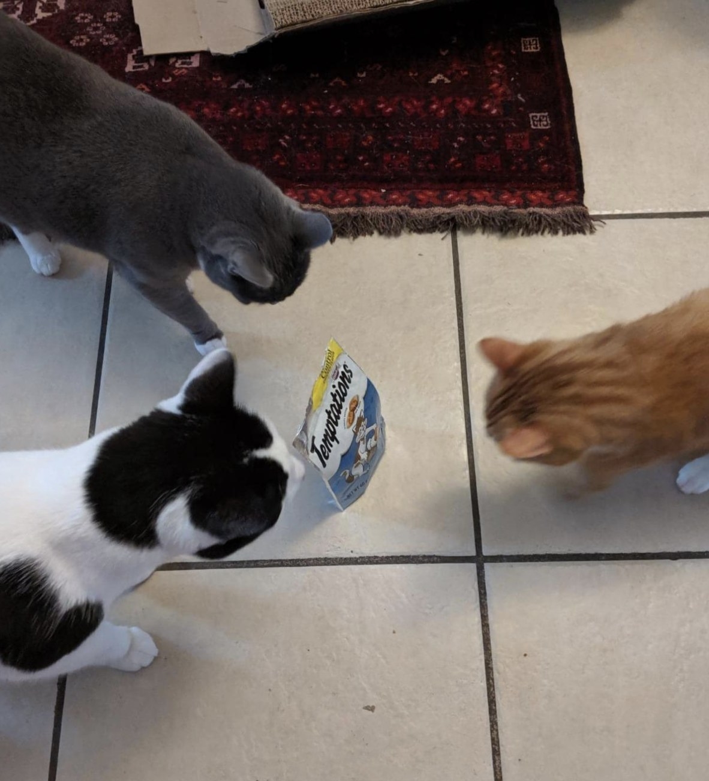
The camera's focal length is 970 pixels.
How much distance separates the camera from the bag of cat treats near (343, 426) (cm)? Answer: about 86.6 cm
